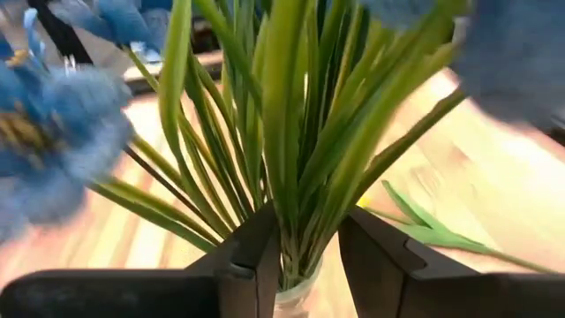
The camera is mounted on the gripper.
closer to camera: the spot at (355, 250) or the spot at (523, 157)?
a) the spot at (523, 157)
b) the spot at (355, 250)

b)

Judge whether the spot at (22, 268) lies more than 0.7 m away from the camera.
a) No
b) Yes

a)

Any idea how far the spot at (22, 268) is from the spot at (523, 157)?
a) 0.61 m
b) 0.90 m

a)

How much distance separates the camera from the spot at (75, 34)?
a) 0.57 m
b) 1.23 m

a)

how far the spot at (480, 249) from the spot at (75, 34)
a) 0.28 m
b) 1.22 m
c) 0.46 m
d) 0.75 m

d)

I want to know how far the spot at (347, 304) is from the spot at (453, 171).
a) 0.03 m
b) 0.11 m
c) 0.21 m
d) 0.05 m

c)

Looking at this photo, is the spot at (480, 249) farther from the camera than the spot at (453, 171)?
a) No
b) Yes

a)

